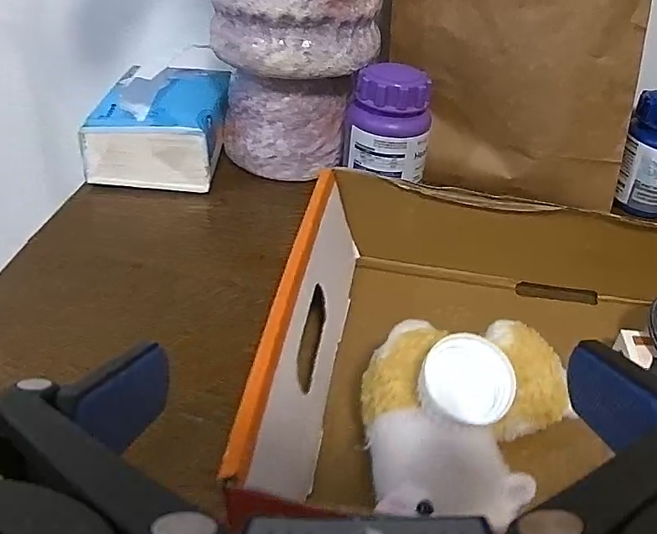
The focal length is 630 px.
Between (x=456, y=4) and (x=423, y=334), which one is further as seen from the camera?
(x=456, y=4)

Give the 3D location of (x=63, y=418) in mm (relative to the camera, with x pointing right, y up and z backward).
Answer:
(-40, -23, -86)

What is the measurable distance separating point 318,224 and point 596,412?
227mm

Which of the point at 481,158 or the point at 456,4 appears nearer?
the point at 456,4

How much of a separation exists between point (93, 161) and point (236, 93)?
0.124m

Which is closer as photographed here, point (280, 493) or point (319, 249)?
point (280, 493)

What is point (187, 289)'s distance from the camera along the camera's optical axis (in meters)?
0.385

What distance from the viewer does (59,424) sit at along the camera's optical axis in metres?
0.084

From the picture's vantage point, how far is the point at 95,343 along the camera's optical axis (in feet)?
1.121

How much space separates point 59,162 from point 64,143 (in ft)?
0.089

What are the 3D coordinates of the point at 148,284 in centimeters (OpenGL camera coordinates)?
(-11.3, -1.3, -38.5)

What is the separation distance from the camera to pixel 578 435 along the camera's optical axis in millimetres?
302

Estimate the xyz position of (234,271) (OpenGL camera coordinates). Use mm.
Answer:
(-61, -3, -402)

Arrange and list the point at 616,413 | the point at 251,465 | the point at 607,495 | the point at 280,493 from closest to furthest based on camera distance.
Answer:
the point at 607,495 → the point at 616,413 → the point at 251,465 → the point at 280,493

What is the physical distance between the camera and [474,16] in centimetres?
42.6

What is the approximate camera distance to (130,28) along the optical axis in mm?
564

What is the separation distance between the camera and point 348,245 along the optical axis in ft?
1.269

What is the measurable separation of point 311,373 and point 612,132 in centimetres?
31.4

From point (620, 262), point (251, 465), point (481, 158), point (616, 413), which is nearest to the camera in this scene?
point (616, 413)

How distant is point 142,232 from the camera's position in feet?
1.405

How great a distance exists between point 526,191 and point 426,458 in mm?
297

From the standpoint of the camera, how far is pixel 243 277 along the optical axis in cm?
39.8

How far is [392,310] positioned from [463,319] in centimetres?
4.4
